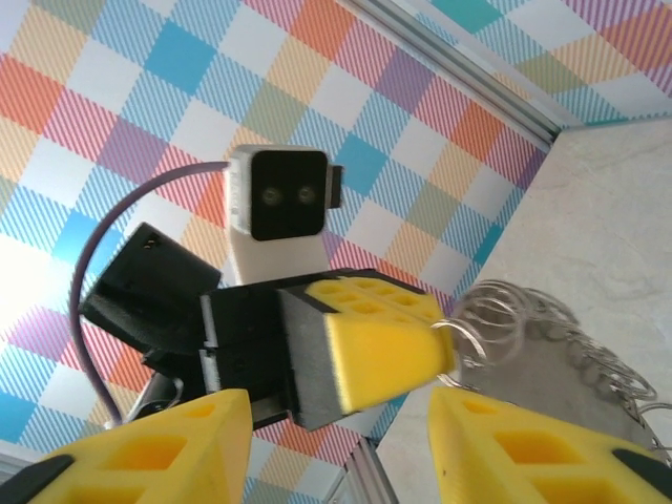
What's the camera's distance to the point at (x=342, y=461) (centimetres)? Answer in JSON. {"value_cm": 87.8}
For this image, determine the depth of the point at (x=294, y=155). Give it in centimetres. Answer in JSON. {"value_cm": 18.4}
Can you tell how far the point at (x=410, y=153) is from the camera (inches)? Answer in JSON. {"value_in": 30.7}
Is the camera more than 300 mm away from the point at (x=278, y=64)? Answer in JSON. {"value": true}
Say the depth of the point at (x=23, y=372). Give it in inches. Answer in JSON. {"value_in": 28.2}
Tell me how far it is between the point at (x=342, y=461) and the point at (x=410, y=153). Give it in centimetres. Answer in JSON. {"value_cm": 65.3}
